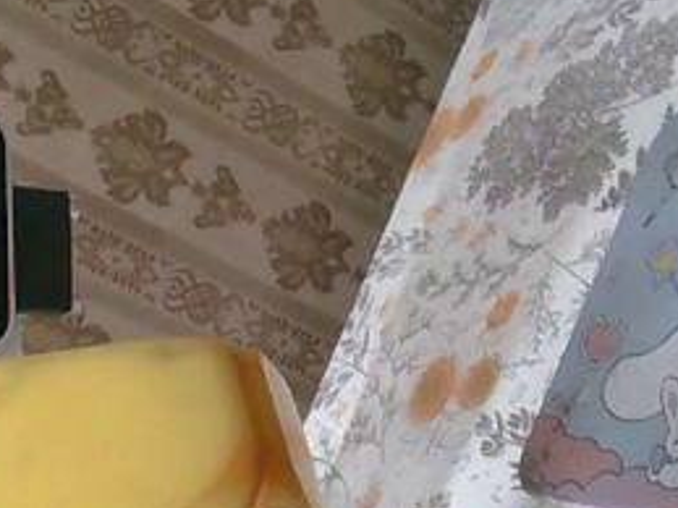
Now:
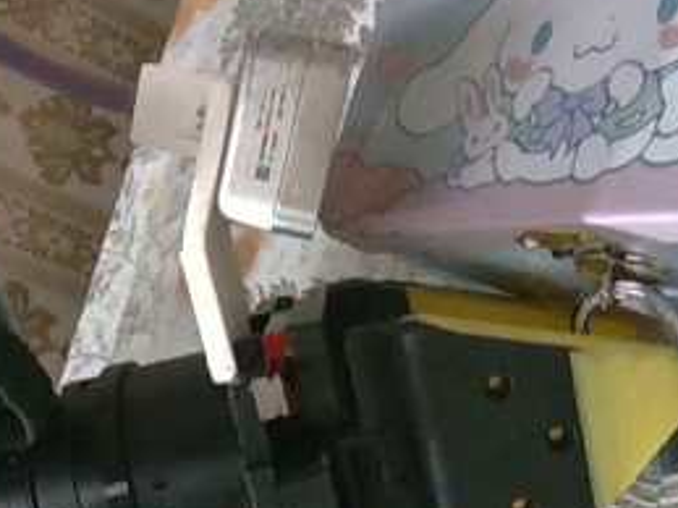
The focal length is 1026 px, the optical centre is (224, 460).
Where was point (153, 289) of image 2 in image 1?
[383, 402]
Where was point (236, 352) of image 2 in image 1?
moved
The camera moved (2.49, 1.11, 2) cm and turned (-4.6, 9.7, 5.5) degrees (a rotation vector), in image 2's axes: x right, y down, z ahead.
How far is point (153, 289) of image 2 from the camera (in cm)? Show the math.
Match in image 1: (383, 402)
Lens distortion: small
Corrected for the turn = (383, 402) rotated by (4.6, -9.7, -5.5) degrees = (199, 313)
Disparity in x = 199 - 153 = 46 px
Pixels from centre = 199 - 224 = -25 px
Depth = (focal length * move right - pixels from centre * move ahead) / disparity = (1026 * 2.49 - (-25) * 2) / 46 = (2554.74 - (-50)) / 46 = 2604.74 / 46 = 56.6 cm
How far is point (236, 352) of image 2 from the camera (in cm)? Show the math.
Match in image 1: it moved, so can't triangulate
Depth by eye ≈ 22.5 cm
